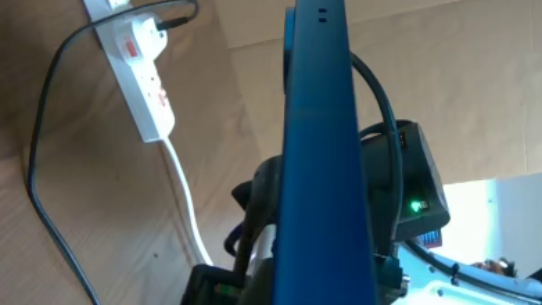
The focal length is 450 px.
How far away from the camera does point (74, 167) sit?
1.455ft

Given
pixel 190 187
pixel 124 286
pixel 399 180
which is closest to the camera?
pixel 399 180

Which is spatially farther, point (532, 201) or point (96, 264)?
point (532, 201)

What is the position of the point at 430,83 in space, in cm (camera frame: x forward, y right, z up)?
(89.2, 32.7, 14.0)

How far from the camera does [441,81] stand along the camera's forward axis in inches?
34.83

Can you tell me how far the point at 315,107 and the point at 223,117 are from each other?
78.2 centimetres

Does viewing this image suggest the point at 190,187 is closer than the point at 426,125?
Yes

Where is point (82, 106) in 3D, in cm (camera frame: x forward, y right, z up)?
(47.0, -18.9, 4.8)

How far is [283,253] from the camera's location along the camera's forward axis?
2.64 inches

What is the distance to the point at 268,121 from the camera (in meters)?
1.021

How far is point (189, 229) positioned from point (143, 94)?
21.1 cm

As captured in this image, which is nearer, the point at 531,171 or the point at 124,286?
the point at 124,286

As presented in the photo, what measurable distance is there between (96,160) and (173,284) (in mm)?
203

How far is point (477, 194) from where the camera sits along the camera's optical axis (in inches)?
144.93

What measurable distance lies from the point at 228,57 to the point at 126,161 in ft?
1.551

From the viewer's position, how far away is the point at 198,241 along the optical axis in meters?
0.647

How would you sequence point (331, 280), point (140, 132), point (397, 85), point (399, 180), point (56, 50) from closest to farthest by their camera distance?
point (331, 280) → point (399, 180) → point (56, 50) → point (140, 132) → point (397, 85)

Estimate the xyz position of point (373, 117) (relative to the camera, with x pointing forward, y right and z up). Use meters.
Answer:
(0.937, 0.218, 0.075)

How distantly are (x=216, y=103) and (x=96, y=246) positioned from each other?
0.427m

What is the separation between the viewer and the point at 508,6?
2.594ft

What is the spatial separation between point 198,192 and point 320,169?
2.103ft

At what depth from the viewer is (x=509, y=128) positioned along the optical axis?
90.1 centimetres

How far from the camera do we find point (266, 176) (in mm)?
306
